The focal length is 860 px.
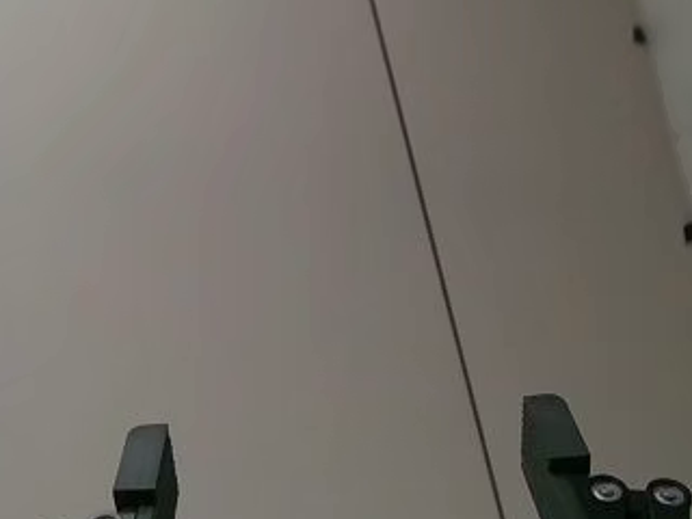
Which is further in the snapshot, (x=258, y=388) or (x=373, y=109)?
(x=373, y=109)

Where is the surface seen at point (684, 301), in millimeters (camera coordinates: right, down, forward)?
(321, 39, 831)

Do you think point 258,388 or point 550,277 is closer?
point 258,388

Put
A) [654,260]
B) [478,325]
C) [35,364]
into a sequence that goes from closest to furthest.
[35,364] → [478,325] → [654,260]

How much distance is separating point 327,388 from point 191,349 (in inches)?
3.80

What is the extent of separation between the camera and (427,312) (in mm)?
575

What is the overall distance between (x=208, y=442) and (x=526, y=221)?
330mm

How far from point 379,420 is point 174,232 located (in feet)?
0.587

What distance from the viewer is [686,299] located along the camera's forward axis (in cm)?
83.6

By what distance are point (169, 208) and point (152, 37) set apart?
3.69 inches

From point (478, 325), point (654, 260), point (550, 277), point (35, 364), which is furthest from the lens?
point (654, 260)

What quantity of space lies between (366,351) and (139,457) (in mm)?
368

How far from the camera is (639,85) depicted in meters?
0.835

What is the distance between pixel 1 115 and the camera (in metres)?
0.384

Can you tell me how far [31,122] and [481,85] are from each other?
0.368m

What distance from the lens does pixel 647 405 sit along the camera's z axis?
29.75 inches

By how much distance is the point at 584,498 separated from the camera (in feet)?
0.516

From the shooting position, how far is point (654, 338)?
2.558ft

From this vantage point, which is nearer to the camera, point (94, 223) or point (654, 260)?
point (94, 223)

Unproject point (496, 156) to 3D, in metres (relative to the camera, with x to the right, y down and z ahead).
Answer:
(0.115, -0.079, 0.653)

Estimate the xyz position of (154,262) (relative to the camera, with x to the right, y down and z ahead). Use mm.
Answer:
(-98, 1, 435)

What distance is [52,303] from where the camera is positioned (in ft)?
1.293

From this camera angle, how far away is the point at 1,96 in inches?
15.16
